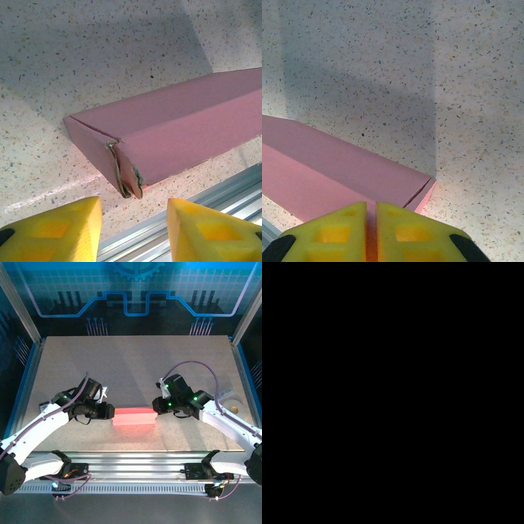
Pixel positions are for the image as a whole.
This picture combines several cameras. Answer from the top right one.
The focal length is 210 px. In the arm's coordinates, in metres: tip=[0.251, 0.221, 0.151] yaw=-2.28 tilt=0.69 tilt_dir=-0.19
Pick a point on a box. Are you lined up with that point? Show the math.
Box: pixel (302, 163)
Going straight down, the gripper lands at: (404, 192)
Gap right in the image ~ -0.051 m
Gap up in the image ~ 0.021 m
Image right, in the arm's axes = (cos(yaw), sin(yaw)) = (cos(-2.28), sin(-2.28)) = (-0.651, -0.759)
Image up, in the arm's axes = (-sin(yaw), cos(yaw)) = (0.759, -0.651)
Move = gap right * image right + gap up * image up = -0.051 * (-0.651, -0.759) + 0.021 * (0.759, -0.651) = (0.049, 0.025) m
Target = tip + move = (0.251, 0.221) + (0.049, 0.025) = (0.300, 0.246) m
Distance to move = sqrt(0.049**2 + 0.025**2) = 0.055 m
Lined up (within 0.02 m)? 0.055 >= 0.02, so no
